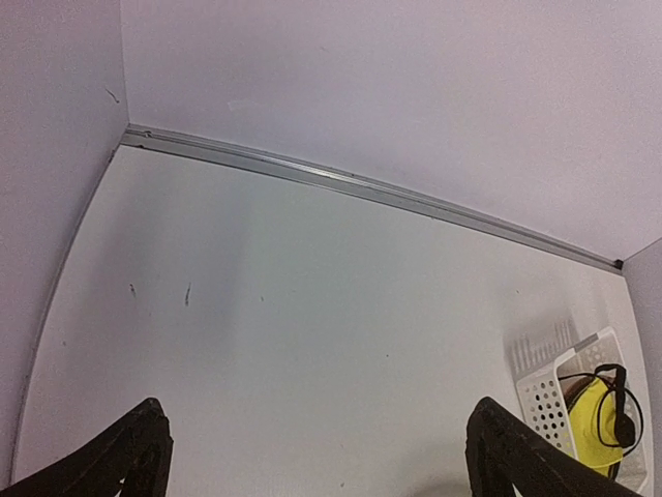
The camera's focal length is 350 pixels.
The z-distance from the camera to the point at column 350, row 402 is 0.356 meters.
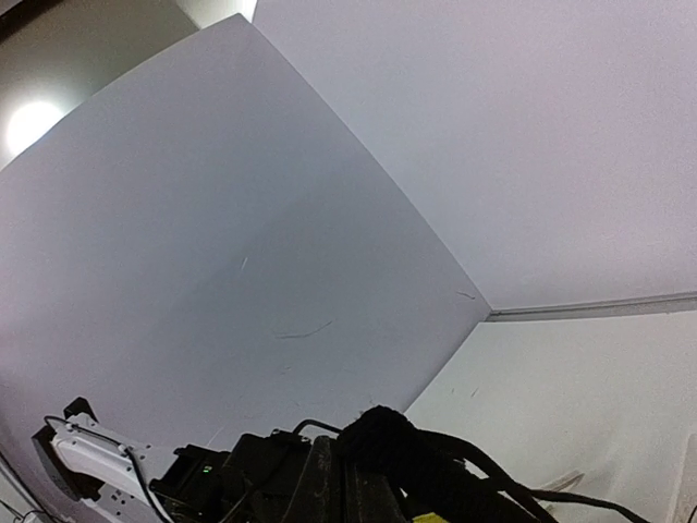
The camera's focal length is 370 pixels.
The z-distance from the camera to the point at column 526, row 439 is 0.443 meters.
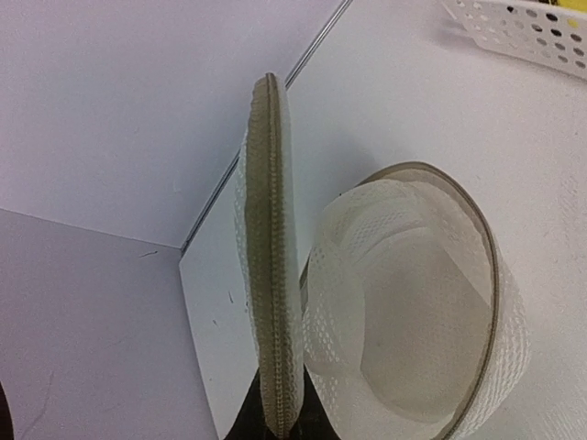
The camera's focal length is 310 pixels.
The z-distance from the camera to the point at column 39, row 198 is 0.481 meters.
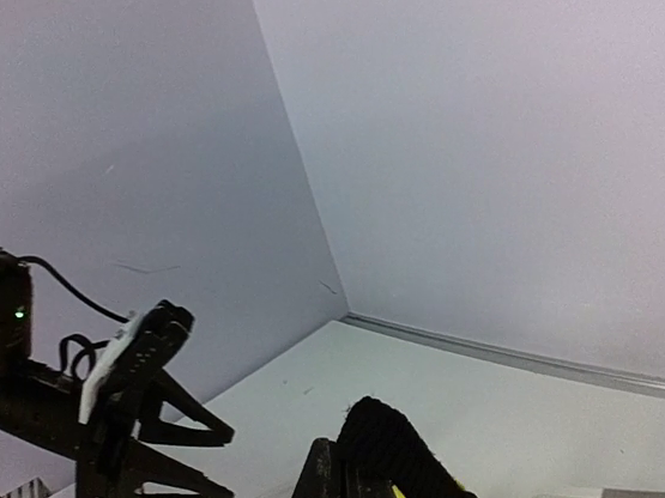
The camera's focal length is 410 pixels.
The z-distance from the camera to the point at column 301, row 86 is 0.756 meters.
